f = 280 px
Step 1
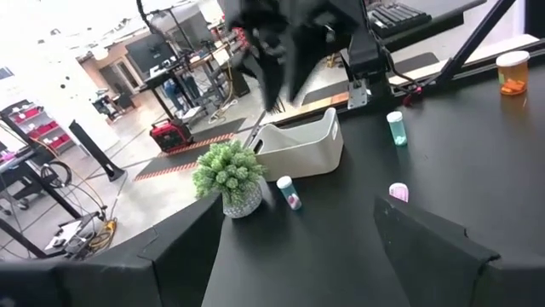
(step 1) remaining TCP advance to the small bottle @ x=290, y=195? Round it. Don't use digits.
fourteen inches
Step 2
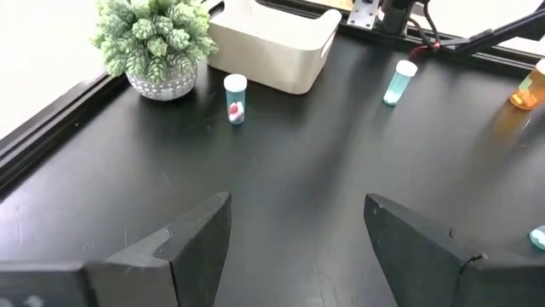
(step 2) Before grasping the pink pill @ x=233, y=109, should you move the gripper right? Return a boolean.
false
